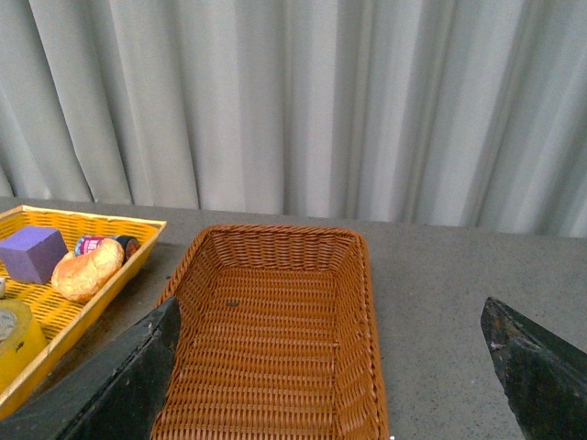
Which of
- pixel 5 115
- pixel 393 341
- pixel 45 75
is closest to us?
pixel 393 341

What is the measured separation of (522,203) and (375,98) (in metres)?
0.328

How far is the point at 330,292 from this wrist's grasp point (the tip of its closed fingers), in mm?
414

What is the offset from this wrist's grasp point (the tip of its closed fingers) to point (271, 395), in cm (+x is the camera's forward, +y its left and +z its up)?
(26.7, 3.1, -15.1)

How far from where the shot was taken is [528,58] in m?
0.572

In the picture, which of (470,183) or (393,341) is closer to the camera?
(393,341)

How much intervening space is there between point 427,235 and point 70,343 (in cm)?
58.2

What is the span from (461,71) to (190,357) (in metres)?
0.583

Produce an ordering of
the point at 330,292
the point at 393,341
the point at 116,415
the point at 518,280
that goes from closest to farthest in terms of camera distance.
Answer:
the point at 116,415 < the point at 393,341 < the point at 330,292 < the point at 518,280

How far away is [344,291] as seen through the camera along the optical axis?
1.603 feet

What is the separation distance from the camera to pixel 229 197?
0.732 m

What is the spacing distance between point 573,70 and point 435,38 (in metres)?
0.207

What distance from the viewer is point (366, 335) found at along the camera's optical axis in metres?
0.371

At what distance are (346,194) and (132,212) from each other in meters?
0.436

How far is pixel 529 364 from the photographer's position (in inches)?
3.19

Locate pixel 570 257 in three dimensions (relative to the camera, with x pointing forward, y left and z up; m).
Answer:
(0.612, -0.469, -0.055)

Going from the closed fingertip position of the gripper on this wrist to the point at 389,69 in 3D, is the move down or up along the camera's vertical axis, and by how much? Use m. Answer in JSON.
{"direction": "up", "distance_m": 0.276}

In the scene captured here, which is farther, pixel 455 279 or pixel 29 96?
pixel 29 96

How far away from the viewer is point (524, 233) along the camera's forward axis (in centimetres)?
68.3

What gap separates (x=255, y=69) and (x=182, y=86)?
0.139 m

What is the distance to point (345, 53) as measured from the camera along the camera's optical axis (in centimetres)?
57.8

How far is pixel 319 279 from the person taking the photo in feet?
1.750

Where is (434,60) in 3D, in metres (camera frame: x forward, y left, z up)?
(0.588, -0.228, 0.265)

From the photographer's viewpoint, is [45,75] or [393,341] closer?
[393,341]

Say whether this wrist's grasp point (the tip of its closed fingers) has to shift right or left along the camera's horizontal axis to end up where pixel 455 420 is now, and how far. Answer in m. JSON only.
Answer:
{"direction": "right", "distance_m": 0.153}

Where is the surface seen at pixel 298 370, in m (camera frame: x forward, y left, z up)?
(0.394, -0.005, -0.159)

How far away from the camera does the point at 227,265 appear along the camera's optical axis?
1.832 feet
